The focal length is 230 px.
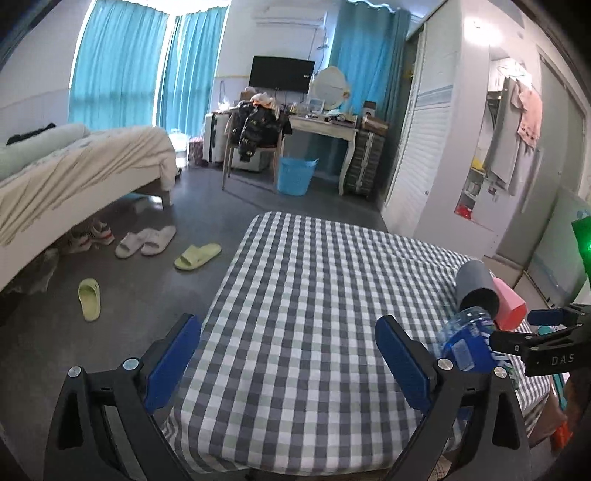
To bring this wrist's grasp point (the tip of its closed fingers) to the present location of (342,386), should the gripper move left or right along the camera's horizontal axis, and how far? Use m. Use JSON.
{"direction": "right", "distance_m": 0.049}

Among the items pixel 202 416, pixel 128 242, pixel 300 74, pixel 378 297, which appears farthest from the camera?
pixel 300 74

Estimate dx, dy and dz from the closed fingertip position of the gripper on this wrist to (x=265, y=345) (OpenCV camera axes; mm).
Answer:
(-20, 50, 67)

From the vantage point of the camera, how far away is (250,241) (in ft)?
1.101

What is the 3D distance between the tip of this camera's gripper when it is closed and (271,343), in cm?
8.7

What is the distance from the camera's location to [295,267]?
0.302 meters

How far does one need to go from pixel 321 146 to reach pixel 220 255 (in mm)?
1956

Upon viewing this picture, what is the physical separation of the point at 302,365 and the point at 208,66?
11.692 ft

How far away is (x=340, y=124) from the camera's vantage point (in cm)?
196.6

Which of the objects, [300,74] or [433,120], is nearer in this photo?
[433,120]

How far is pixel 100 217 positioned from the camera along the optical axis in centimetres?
117.8

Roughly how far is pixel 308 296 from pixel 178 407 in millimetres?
183

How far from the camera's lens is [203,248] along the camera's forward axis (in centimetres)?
114.4

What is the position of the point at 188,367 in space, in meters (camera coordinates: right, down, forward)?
(-0.084, 0.097, 0.162)

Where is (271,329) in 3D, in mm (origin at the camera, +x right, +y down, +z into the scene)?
(-15, 74, 214)

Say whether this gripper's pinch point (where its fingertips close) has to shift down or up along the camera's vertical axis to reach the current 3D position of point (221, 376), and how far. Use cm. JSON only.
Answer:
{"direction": "down", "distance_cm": 6.7}

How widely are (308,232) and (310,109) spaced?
2.381 metres

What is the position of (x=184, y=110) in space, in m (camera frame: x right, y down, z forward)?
(-1.522, -2.118, 2.624)

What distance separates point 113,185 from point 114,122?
6.958 ft

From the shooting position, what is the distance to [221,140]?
2286 millimetres

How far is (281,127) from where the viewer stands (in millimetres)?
1608

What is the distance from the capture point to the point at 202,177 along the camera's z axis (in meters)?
2.144

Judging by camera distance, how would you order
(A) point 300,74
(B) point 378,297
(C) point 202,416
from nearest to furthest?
(C) point 202,416
(B) point 378,297
(A) point 300,74

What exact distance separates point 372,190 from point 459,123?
59.74 inches

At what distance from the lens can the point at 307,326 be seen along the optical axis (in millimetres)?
225

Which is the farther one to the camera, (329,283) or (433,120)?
(433,120)
